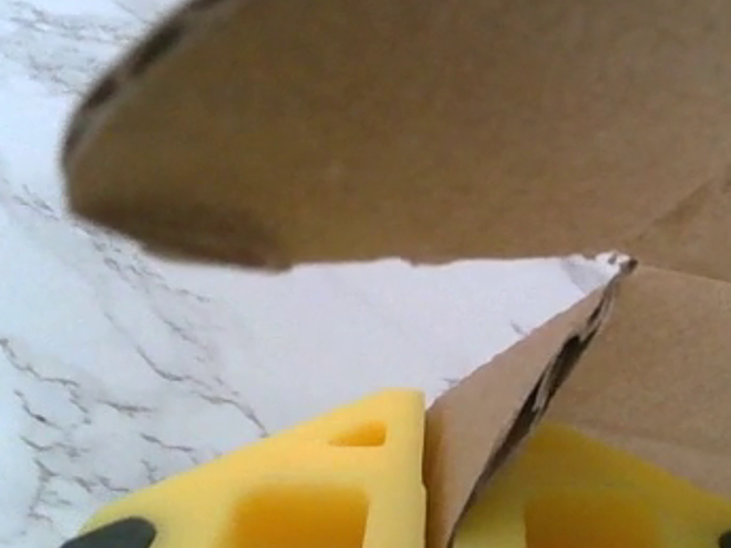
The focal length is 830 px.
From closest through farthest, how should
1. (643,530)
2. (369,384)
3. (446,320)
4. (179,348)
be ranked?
(643,530)
(179,348)
(369,384)
(446,320)

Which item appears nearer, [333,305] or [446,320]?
[333,305]

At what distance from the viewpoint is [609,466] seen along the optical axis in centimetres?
7.4

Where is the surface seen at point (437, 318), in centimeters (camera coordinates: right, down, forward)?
(2.9, 1.7, 33.6)

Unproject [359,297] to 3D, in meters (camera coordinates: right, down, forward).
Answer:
(-0.002, 0.008, 0.323)

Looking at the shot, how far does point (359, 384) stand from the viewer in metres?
0.304

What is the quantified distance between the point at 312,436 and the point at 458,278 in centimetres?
27.6

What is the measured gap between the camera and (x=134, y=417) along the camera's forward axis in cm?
26.0

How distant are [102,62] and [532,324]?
0.206 metres

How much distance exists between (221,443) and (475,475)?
0.685ft

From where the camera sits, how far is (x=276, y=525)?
76 mm

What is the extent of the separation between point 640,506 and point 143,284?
235 millimetres

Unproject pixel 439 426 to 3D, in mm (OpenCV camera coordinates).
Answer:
(7, 15, 84)

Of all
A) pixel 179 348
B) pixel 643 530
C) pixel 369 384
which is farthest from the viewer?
pixel 369 384

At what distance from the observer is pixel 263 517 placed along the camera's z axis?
0.244ft

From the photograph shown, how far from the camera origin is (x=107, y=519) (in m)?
0.069

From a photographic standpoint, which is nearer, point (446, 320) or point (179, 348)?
point (179, 348)

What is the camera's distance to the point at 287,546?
3.03 inches

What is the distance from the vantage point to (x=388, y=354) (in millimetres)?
317

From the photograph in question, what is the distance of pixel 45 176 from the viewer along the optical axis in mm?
283

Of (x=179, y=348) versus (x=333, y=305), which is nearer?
(x=179, y=348)
